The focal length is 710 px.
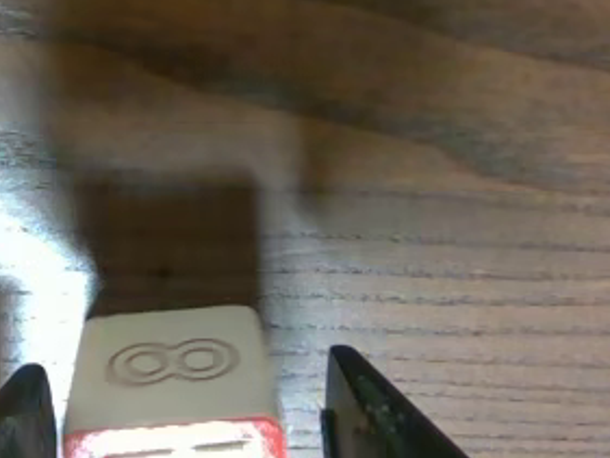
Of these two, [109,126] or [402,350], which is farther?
[402,350]

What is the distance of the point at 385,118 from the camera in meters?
0.115

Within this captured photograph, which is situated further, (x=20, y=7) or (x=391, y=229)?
(x=391, y=229)

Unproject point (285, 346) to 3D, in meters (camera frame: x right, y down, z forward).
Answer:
(-0.004, 0.020, 0.127)

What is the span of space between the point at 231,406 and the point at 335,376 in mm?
14

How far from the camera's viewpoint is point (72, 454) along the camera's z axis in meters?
0.084

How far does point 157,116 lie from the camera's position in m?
0.108

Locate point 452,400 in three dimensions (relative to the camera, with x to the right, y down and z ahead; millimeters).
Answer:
(26, 31, 138)

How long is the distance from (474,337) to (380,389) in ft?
0.173

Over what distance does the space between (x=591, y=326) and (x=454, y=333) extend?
0.024 m

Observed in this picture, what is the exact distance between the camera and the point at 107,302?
0.118 m

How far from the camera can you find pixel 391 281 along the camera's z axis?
4.97 inches

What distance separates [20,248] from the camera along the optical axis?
11.2cm

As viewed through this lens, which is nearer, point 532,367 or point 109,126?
point 109,126

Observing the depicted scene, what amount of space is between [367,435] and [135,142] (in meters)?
0.057

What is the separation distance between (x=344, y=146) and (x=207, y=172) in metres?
0.022

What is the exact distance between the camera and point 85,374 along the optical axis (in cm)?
9.5

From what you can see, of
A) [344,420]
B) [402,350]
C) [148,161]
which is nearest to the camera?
[344,420]

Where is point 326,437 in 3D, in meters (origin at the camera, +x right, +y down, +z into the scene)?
(0.002, 0.028, 0.102)

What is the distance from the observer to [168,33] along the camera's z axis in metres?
0.103

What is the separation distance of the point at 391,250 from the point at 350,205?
0.011 m

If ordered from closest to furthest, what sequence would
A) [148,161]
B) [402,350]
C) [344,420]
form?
1. [344,420]
2. [148,161]
3. [402,350]

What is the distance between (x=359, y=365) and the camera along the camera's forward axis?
9.1 centimetres
